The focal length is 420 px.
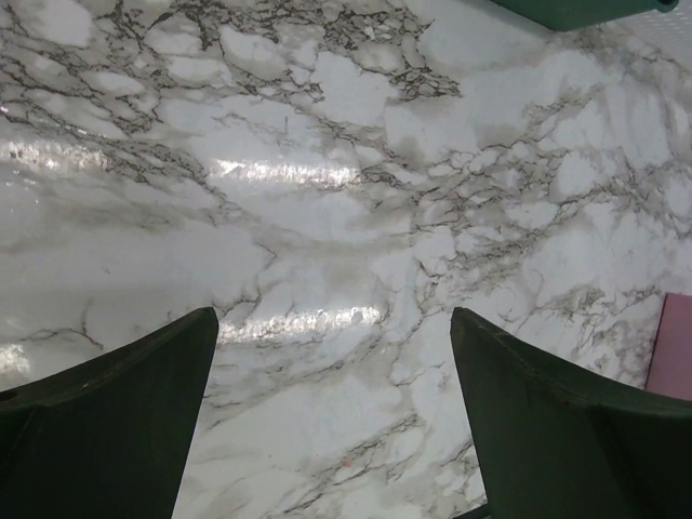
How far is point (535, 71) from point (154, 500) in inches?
15.97

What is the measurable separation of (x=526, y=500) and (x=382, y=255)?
22.8 centimetres

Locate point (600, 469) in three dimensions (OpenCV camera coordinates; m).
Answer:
(0.037, 0.030, 0.062)

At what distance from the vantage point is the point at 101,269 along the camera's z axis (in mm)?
216

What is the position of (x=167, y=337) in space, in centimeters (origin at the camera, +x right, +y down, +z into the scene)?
(-4.8, 2.0, 11.2)

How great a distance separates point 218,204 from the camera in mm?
242

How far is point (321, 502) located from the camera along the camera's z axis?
1.030ft

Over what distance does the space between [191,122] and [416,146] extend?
158 millimetres

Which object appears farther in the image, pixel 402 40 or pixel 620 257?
pixel 620 257

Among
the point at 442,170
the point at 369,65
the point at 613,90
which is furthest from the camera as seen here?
the point at 613,90

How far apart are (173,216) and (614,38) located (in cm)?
45.6

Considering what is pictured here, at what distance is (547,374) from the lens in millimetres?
87

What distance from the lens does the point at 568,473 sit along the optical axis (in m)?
0.071

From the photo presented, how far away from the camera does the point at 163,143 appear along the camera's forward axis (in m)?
0.223

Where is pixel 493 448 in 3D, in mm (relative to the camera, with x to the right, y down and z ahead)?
(37, 47, 108)

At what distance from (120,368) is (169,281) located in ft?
0.497

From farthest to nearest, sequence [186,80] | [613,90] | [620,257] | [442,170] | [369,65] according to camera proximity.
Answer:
1. [620,257]
2. [613,90]
3. [442,170]
4. [369,65]
5. [186,80]

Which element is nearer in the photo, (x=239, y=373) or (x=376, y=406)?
(x=239, y=373)

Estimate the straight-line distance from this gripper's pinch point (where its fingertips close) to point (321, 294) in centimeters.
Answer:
13.8

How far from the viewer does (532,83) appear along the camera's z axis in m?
0.366

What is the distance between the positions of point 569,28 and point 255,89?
0.287 metres

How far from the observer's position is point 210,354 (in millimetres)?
144

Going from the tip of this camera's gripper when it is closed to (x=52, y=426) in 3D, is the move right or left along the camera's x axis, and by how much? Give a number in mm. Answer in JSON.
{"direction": "left", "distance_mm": 42}

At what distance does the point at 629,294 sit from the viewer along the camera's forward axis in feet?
1.690

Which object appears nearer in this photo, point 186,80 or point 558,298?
point 186,80

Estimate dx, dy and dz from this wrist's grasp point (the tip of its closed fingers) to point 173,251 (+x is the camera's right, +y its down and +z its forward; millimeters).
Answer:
(-91, -26, 84)

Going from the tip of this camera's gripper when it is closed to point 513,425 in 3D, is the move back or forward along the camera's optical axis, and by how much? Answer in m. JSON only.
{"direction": "back", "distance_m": 0.055}
